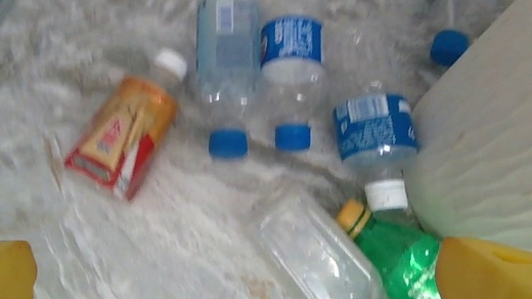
A person stands in front of the camera, facing it. Which of their hands, left or right, is farther from the blue label at [373, 121]? right
Trimming the image from the bottom edge upward, which of the blue label at [373, 121] or the green bottle at [403, 253] stays visible longer? the blue label
